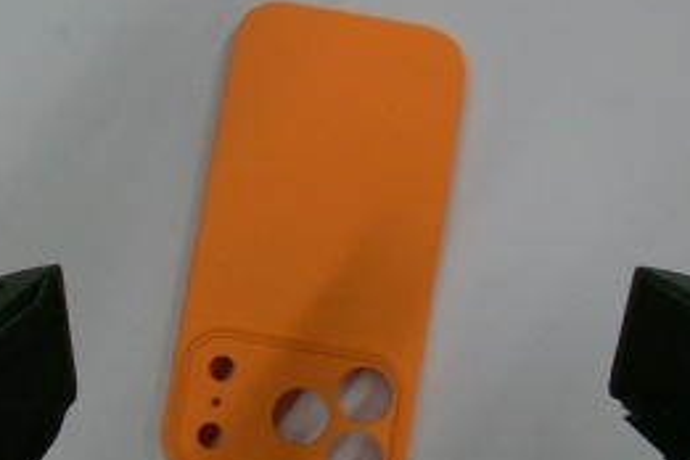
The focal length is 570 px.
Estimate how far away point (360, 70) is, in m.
0.180
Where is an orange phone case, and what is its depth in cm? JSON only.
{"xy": [315, 249], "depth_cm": 17.6}
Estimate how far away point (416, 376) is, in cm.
17.5
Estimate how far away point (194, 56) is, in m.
0.191
